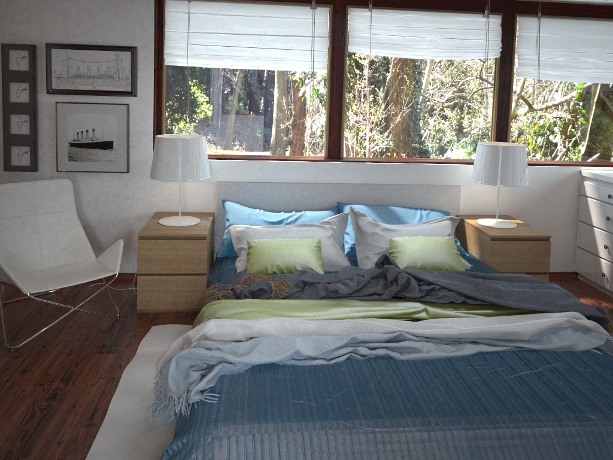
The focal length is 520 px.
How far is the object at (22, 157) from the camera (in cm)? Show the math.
Endpoints: (3, 155), (37, 155)
Physical size ~ 24.4 cm
Size in pixels = 37 - 3 = 34 px
Depth = focal length * physical size / size in pixels = 520 * 24.4 / 34 = 373.2 cm
